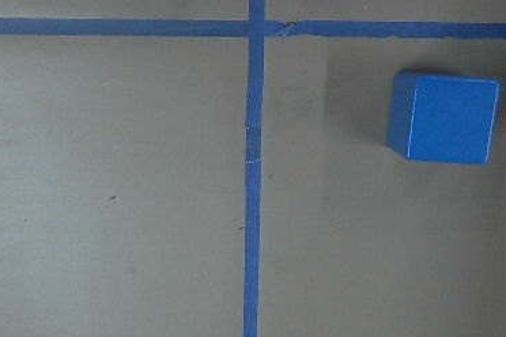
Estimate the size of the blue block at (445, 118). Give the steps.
Actual size: about 6.2 cm
Endpoints: (391, 113), (492, 123)
Size in pixels = sqrt((492 - 391)^2 + (123 - 113)^2) = 101 px
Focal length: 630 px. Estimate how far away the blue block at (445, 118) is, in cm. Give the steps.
Depth = focal length * actual size / size in pixels = 630 * 6.2 / 101 = 38.7 cm
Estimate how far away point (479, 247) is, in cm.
44.1
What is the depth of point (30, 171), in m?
0.420
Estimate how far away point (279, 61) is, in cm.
40.6
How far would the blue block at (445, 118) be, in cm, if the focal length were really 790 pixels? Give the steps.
Depth = focal length * actual size / size in pixels = 790 * 6.2 / 101 = 48.5 cm
